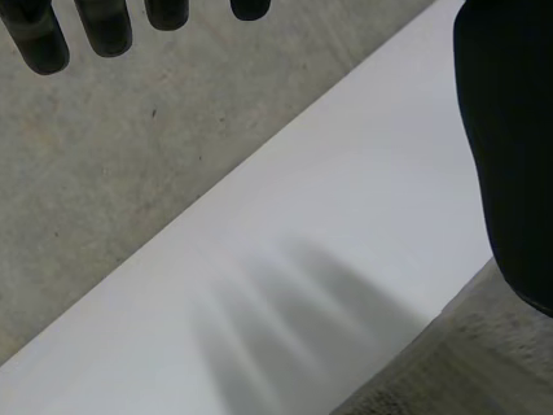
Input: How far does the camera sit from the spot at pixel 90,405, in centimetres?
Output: About 34.1 cm.
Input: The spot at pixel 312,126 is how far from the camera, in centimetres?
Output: About 51.3 cm.
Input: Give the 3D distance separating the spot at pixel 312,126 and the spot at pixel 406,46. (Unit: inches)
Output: About 5.3 in.
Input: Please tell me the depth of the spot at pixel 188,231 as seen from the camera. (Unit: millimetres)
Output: About 492 mm.
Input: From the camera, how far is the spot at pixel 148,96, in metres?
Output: About 0.513 m.
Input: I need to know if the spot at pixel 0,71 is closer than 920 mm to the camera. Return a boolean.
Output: True
